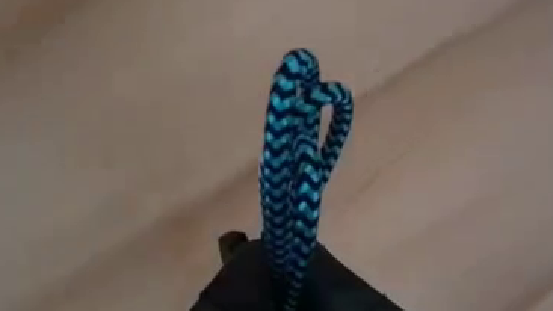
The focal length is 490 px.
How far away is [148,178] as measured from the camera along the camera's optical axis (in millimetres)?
157

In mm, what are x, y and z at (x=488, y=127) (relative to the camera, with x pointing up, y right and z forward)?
(11, 83, 199)

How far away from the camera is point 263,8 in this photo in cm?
15.5

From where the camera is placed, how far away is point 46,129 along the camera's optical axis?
14.1 centimetres

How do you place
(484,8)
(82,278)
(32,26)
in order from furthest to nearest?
(484,8)
(82,278)
(32,26)

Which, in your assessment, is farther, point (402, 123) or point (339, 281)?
point (402, 123)

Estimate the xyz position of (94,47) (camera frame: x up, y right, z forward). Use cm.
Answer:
(3.1, -5.3, 14.0)

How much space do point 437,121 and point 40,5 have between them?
141 millimetres

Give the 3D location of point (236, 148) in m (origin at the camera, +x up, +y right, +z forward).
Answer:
(0.002, -0.014, 0.165)

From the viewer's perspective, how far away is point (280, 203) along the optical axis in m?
0.088

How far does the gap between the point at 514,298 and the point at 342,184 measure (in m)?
0.115

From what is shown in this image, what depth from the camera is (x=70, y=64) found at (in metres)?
0.139

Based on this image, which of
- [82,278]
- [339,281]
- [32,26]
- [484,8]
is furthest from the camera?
[484,8]

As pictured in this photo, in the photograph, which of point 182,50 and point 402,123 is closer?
point 182,50

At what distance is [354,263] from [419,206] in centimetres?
3.4

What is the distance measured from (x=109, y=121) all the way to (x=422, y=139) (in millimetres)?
114

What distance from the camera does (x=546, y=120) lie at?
20.8cm

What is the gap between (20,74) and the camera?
0.135 metres

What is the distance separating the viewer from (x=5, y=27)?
0.429 feet

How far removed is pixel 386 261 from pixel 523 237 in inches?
2.74

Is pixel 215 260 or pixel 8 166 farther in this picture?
pixel 215 260

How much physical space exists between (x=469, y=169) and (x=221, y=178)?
0.336 ft

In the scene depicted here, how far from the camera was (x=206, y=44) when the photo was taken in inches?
5.97
